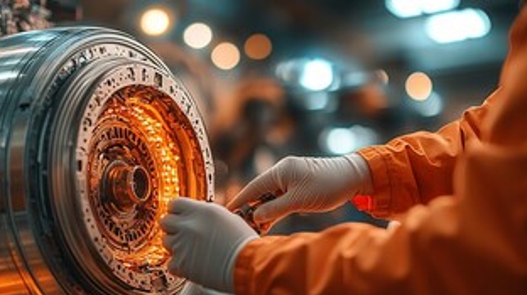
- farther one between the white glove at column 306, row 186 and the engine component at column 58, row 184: The white glove
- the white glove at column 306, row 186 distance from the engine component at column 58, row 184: 0.40 m
